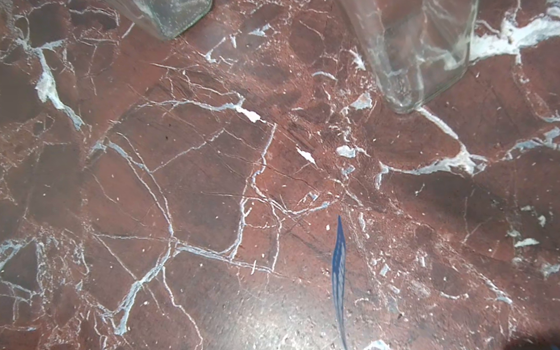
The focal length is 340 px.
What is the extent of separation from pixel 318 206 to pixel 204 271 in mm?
95

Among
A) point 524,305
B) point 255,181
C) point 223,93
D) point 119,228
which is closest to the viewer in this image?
point 524,305

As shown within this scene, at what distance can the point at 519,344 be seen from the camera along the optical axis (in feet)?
0.530

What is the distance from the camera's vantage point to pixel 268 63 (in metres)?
0.258

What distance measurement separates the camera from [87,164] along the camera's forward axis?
0.321m

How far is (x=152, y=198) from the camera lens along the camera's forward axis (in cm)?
28.7

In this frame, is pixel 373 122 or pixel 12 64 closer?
pixel 373 122

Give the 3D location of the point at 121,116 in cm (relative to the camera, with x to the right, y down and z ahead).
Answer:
(-12.0, -4.1, 31.2)

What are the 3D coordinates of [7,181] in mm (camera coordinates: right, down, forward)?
(-230, 8, 359)

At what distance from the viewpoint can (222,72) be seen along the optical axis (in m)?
0.274

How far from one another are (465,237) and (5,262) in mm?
376

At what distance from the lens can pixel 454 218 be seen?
0.612 ft

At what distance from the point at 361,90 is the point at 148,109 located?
0.557ft

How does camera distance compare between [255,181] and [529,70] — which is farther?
[255,181]

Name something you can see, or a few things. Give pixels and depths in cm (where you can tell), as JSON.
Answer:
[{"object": "clear glass bottle", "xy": [424, 38]}, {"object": "thin strip", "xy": [338, 270], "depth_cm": 21.4}]

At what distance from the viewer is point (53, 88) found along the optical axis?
0.349 metres

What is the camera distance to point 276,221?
0.239 meters

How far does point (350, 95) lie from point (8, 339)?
1.115ft
